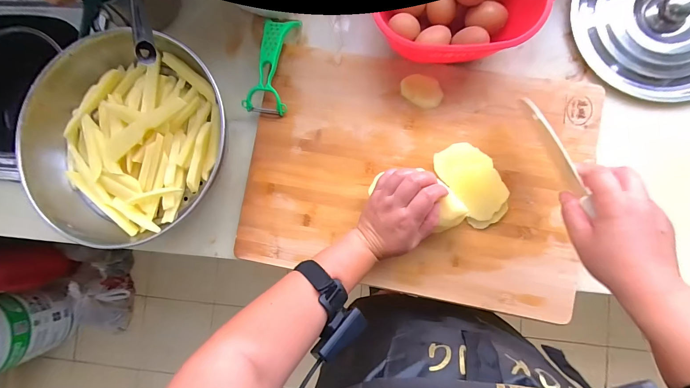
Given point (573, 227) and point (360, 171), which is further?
point (360, 171)

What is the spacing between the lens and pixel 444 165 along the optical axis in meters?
0.44

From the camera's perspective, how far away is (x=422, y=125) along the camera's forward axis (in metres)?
0.47

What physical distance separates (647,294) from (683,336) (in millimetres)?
35

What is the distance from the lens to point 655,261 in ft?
0.90

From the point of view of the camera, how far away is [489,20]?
0.45 m

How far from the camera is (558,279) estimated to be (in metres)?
0.43

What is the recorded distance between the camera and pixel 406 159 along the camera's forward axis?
46.7cm

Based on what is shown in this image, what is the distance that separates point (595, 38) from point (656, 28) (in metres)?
0.08

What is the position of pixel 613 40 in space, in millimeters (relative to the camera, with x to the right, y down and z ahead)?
(390, -223, 460)

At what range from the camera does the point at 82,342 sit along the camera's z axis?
4.237ft

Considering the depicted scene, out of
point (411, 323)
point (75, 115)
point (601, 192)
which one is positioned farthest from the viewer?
point (75, 115)

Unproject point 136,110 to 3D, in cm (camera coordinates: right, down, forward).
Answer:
(-31.2, -12.5, 47.2)

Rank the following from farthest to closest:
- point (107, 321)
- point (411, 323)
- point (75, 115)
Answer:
point (107, 321) → point (75, 115) → point (411, 323)

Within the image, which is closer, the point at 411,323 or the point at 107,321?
the point at 411,323

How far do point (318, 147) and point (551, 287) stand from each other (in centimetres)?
38.2

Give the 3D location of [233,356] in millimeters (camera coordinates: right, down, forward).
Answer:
(-96, 141, 273)

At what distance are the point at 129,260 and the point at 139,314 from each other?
0.785 feet

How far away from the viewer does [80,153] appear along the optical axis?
478 millimetres

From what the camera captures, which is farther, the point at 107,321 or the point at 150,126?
the point at 107,321

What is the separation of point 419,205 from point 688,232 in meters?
0.42

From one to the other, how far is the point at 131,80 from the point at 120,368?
4.944 feet

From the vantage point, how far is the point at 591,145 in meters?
0.44
